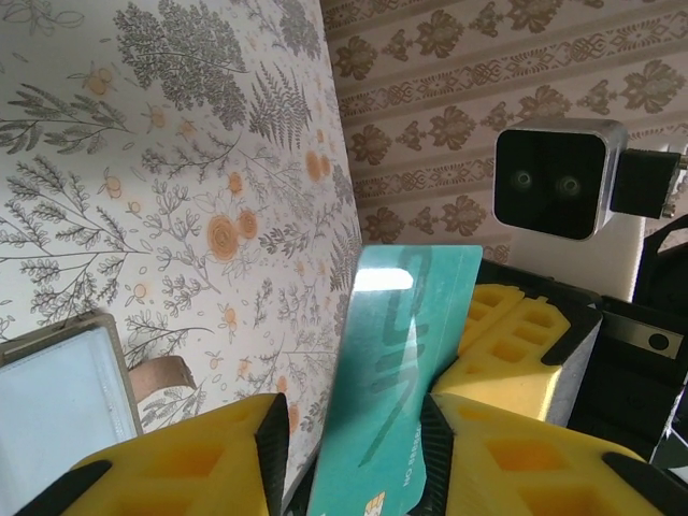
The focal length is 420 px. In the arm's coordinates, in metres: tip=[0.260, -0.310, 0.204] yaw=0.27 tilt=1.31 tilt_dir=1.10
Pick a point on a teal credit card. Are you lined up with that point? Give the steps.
Teal credit card: pixel (398, 366)
Going straight down, the gripper lands at: (355, 411)
Error right in the image ≈ 0.006 m
Error up in the image ≈ 0.010 m
Image right, in the arm's axes = (cos(yaw), sin(yaw)) = (cos(0.27), sin(0.27)) = (0.964, 0.267)
Image up, in the arm's axes = (-sin(yaw), cos(yaw)) = (-0.267, 0.964)
Move = error right * image right + error up * image up = 0.006 * (0.964, 0.267) + 0.010 * (-0.267, 0.964) = (0.003, 0.011) m
Goal = tip + move = (0.260, -0.310) + (0.003, 0.011) = (0.263, -0.299) m
Length of the move = sqrt(0.003^2 + 0.011^2) = 0.011 m
Lined up (within 0.02 m)? 0.011 < 0.02, so yes
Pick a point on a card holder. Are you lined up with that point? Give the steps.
Card holder: pixel (59, 399)
Going straight down, the gripper lands at: (355, 411)
Error right in the image ≈ 0.054 m (as if seen from straight overhead; perspective puts the point's pixel left of the landing spot)
Error up in the image ≈ 0.006 m
Image right, in the arm's axes = (cos(yaw), sin(yaw)) = (cos(0.27), sin(0.27)) = (0.964, 0.267)
Image up, in the arm's axes = (-sin(yaw), cos(yaw)) = (-0.267, 0.964)
Move = error right * image right + error up * image up = 0.054 * (0.964, 0.267) + 0.006 * (-0.267, 0.964) = (0.050, 0.020) m
Goal = tip + move = (0.260, -0.310) + (0.050, 0.020) = (0.310, -0.290) m
Length of the move = sqrt(0.050^2 + 0.020^2) = 0.054 m
Lined up (within 0.02 m)? 0.054 >= 0.02, so no
